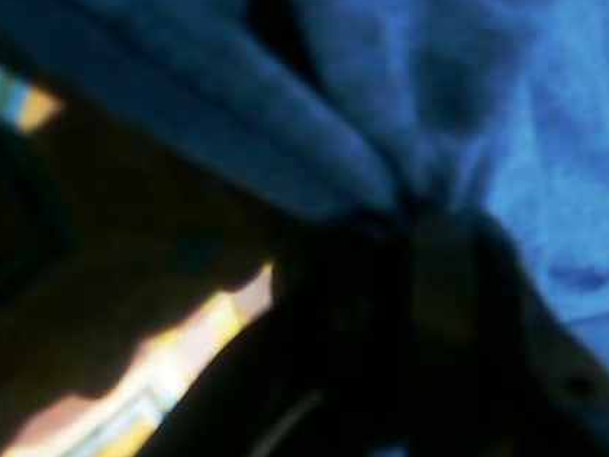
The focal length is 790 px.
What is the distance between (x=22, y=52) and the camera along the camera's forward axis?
0.311ft

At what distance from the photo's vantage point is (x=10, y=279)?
10.7cm

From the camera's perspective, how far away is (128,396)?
126mm

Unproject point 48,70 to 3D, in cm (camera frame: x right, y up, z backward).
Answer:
(-2.8, 1.7, -9.7)

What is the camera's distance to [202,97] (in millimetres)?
102

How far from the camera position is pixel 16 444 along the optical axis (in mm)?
114

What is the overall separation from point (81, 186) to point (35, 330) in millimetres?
20

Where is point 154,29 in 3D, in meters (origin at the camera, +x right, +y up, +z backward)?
(-0.016, 0.022, -0.095)

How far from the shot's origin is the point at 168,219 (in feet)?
0.396

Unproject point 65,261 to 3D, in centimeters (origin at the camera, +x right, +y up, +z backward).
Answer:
(-3.1, -0.5, -11.1)

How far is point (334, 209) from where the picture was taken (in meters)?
0.115

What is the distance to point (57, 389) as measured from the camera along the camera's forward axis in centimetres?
11.6

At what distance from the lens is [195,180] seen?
0.119 metres
